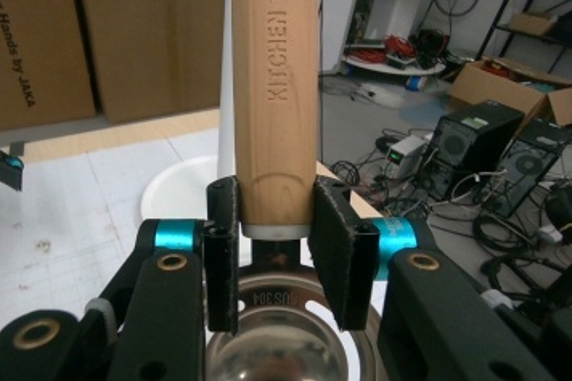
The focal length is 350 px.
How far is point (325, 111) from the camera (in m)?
2.233
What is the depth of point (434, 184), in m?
1.561
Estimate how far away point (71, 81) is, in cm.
173.1
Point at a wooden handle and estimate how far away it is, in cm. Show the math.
Position in the image: (275, 31)
Opposite edges: (235, 119), (317, 119)
Span in the image = 317 - 235 = 82 px
Physical span: about 2.4 cm
Distance = focal length * physical span / span in the image = 350 * 2.4 / 82 = 10.2 cm
